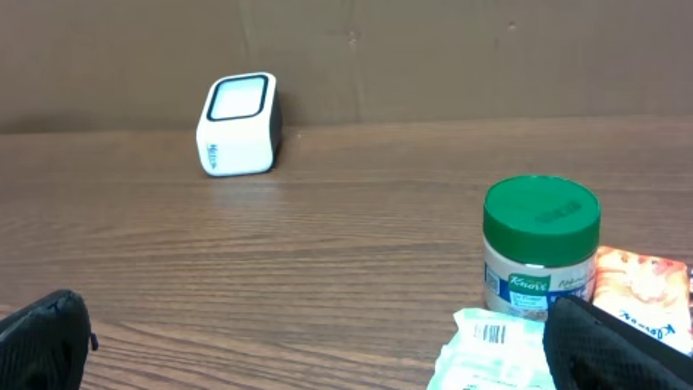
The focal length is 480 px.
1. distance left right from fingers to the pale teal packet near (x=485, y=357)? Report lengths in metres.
Right 0.095 m.
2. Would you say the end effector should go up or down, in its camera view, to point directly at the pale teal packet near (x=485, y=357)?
Down.
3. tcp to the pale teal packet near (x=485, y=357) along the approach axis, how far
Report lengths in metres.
Approx. 0.124 m.
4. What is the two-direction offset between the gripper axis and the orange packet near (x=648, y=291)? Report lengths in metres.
Right 0.196 m, down 0.128 m.
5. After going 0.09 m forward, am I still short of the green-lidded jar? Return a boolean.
True
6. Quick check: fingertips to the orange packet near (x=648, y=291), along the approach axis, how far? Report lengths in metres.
Approx. 0.150 m.
